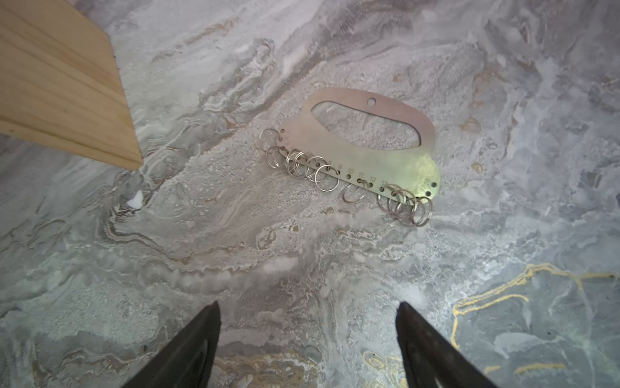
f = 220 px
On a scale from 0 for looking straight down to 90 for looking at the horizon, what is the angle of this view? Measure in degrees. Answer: 15
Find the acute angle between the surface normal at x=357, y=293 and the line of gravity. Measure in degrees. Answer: 0
